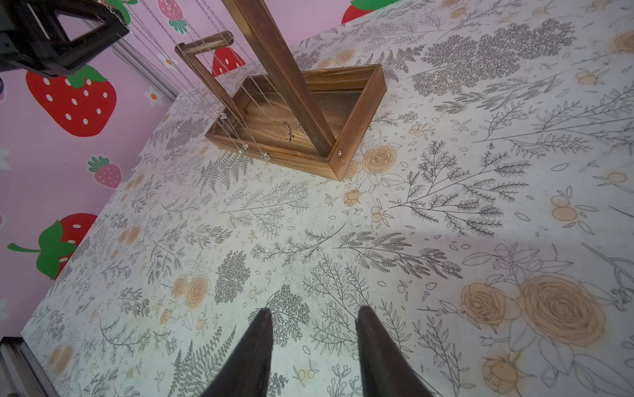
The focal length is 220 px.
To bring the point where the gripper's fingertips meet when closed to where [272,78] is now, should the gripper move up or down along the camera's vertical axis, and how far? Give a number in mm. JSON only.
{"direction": "up", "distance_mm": 141}

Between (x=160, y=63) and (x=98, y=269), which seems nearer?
(x=98, y=269)

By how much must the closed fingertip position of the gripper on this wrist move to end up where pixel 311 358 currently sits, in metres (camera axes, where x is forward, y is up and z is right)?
(0.103, -0.086, -0.002)

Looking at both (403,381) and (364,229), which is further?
(364,229)

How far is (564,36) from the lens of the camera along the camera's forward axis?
0.231m

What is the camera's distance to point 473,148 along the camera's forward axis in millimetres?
220

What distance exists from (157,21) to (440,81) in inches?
28.44

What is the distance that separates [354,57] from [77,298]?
0.679 meters

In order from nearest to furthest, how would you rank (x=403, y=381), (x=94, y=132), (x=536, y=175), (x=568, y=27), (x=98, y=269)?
1. (x=403, y=381)
2. (x=536, y=175)
3. (x=568, y=27)
4. (x=98, y=269)
5. (x=94, y=132)

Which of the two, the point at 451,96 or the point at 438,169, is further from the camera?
the point at 451,96

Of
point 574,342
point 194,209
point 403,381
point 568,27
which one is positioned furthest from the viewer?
point 194,209

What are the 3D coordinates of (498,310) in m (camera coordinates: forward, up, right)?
(0.158, -0.077, 0.132)

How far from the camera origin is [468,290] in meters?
0.170

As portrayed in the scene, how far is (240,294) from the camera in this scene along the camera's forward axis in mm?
265

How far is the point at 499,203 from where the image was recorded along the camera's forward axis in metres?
0.188

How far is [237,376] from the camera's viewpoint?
0.061 metres

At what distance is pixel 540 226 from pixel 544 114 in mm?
105

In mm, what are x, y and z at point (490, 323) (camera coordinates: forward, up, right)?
(156, -85, 125)

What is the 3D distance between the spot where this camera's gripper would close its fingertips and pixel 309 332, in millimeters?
135

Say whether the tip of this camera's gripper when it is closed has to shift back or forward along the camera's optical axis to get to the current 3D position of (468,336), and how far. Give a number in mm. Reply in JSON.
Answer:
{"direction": "forward", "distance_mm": 63}

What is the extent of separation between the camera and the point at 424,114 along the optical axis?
266 mm

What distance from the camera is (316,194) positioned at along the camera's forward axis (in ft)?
0.931

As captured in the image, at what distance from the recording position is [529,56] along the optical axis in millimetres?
238

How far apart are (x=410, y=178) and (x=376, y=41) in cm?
27.5

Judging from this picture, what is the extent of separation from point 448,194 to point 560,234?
0.076 m

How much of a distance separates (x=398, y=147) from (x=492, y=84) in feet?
0.380

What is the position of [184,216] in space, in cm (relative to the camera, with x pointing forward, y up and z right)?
(39.9, -3.7, -23.0)
